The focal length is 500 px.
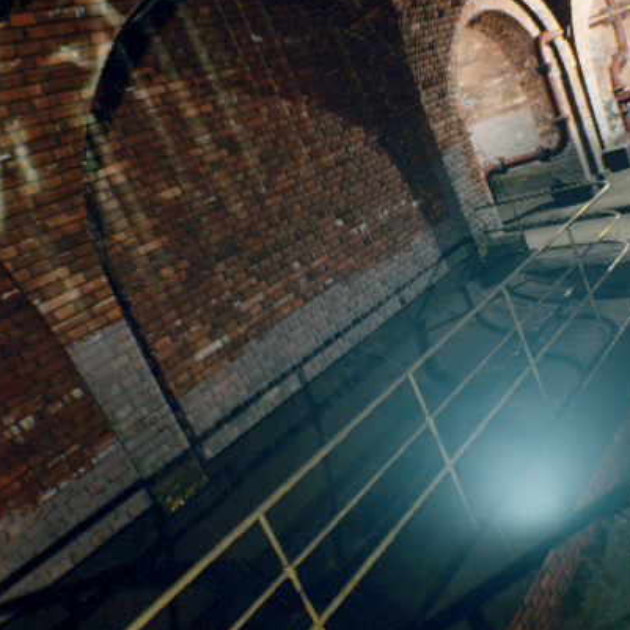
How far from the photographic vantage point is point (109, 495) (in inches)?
177

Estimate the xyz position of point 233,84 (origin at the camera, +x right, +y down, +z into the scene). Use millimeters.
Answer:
(-839, -2414, 5079)

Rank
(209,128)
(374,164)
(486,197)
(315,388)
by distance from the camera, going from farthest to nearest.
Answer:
(486,197) → (374,164) → (315,388) → (209,128)

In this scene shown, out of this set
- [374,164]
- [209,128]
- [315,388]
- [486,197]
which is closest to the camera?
[209,128]

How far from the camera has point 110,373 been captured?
4285 millimetres

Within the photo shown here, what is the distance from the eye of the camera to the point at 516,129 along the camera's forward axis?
10609 mm

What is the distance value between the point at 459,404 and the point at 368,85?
4.05 m

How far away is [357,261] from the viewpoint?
598 centimetres

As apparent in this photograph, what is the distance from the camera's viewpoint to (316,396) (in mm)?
5511

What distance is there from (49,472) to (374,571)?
2573 mm

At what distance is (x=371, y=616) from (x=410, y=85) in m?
5.69

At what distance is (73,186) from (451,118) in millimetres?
4967

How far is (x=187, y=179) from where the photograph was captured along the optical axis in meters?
4.82

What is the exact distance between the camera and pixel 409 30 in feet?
18.6

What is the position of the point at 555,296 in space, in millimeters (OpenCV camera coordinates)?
(3027, -248, 6059)

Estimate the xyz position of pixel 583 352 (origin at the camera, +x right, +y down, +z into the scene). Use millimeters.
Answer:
(2731, 370, 4931)

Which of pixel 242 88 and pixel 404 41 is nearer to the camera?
pixel 242 88

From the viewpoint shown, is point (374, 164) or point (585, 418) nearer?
point (585, 418)

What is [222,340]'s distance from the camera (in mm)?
5024

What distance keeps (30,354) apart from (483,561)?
366 centimetres

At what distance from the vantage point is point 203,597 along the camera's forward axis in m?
4.13

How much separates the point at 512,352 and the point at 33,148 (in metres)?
4.74

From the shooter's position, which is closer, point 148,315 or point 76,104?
point 76,104
